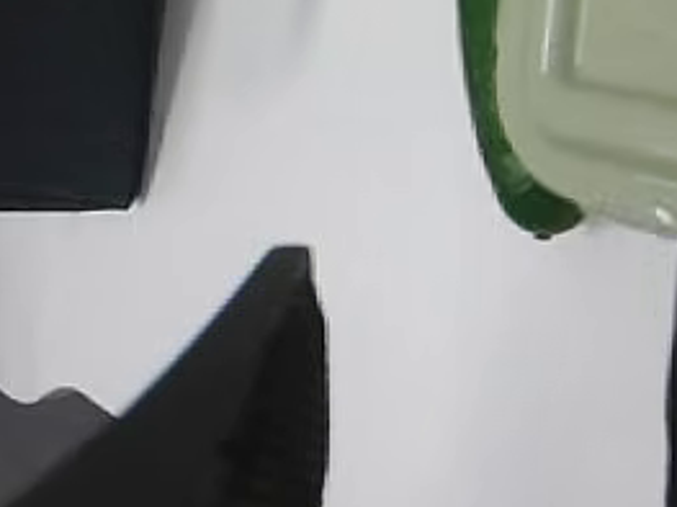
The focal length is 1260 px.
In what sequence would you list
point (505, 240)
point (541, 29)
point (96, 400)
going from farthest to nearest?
point (96, 400), point (505, 240), point (541, 29)

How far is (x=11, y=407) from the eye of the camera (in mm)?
629

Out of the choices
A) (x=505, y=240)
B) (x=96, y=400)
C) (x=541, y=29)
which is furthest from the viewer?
(x=96, y=400)

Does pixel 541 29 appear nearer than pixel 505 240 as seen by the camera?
Yes

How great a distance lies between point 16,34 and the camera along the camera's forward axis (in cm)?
44.5

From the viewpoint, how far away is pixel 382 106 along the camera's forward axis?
0.39m

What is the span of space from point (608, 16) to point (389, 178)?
157mm

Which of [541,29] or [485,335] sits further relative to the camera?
[485,335]

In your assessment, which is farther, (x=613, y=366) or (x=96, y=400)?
(x=96, y=400)

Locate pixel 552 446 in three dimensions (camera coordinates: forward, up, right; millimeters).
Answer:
(341, -51, 57)

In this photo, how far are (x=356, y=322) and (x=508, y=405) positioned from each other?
7.0cm

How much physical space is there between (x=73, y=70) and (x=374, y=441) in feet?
0.57

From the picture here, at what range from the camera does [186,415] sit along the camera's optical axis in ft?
0.30

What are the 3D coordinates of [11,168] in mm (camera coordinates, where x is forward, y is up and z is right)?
(469, 31, -115)

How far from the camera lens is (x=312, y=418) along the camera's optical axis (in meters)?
0.12

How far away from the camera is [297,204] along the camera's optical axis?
0.43 metres

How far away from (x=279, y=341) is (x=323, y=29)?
317mm

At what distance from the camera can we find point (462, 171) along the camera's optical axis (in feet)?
1.18

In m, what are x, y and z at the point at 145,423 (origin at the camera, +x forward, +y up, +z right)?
(0.090, -0.011, -0.013)

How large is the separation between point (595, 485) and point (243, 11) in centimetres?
20.8

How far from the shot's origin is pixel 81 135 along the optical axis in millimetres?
477

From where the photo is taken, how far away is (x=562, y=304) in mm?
332
